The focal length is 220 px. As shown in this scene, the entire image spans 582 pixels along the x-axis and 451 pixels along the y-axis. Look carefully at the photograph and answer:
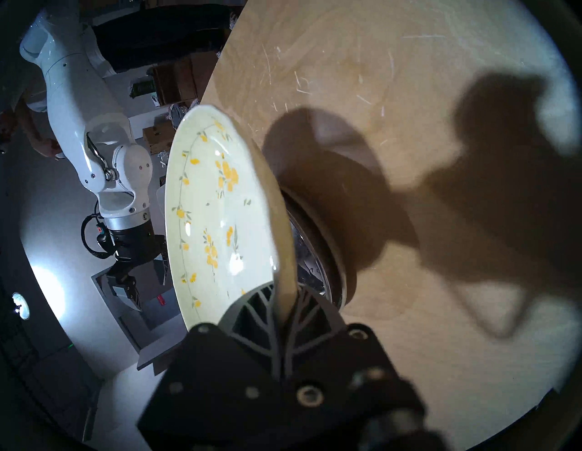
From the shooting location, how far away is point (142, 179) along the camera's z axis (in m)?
0.322

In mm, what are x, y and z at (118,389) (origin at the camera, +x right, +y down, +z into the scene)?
(-2457, 2420, 2561)

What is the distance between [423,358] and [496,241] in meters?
0.152

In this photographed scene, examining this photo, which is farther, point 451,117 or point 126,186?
point 126,186

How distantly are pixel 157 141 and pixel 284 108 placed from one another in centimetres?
346.5

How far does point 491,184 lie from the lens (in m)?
0.103

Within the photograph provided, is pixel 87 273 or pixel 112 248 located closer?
pixel 112 248

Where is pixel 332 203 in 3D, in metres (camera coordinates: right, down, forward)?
(0.045, -0.020, 0.214)

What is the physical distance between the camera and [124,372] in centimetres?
297.6

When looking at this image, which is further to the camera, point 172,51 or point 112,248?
point 172,51

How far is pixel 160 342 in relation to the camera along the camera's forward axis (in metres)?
3.150

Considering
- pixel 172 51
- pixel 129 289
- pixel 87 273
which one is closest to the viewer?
pixel 129 289

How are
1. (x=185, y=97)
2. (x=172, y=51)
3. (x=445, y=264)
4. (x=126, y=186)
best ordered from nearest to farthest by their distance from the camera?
(x=445, y=264) < (x=126, y=186) < (x=172, y=51) < (x=185, y=97)

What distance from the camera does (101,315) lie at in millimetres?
2967

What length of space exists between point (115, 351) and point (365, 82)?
4574mm

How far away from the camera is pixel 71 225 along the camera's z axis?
278.3cm

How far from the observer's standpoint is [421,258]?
0.160 meters

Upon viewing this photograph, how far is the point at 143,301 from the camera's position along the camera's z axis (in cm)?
333.4

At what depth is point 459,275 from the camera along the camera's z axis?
0.455ft

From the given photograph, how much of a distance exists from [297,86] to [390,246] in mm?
158

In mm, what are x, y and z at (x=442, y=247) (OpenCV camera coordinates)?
(108, 17, 142)

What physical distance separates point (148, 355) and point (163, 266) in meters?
3.510
